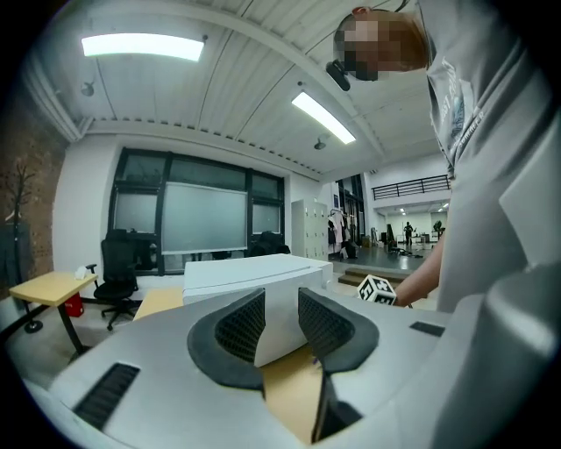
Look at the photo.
Query: Is the spot at pixel (384, 177) at a shallower depth than the spot at pixel (242, 224)? Return a boolean.
Result: False
Query: depth check: the spot at pixel (309, 133) vs the spot at pixel (308, 241), which is farther
Result: spot at pixel (308, 241)
Query: What's the distance from my viewpoint to the spot at pixel (275, 117) in m? A rough figure will do. Leave out the unit.
Result: 1.8
Query: If I'm looking through this camera, how far away is the spot at pixel (269, 210) in m? A rough figure will do. Leave out the unit.
Result: 3.3
Query: What's the straight distance from the spot at pixel (309, 133) over to the spot at pixel (242, 224) in m? A rough figure will do. Leave out the unit.
Result: 2.3
